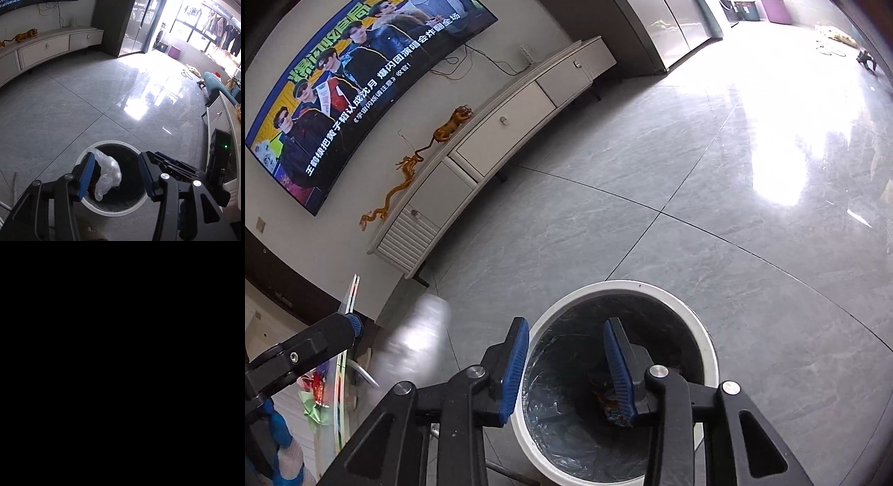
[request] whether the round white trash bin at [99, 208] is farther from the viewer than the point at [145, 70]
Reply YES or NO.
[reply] NO
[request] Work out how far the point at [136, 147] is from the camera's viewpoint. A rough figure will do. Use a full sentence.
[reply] Along the camera's viewing axis, the point at [136, 147] is 69 cm out.
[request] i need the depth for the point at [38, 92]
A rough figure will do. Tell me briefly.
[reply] The point at [38, 92] is at a depth of 76 cm.
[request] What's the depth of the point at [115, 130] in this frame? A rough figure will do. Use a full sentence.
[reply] The image puts the point at [115, 130] at a depth of 73 cm.
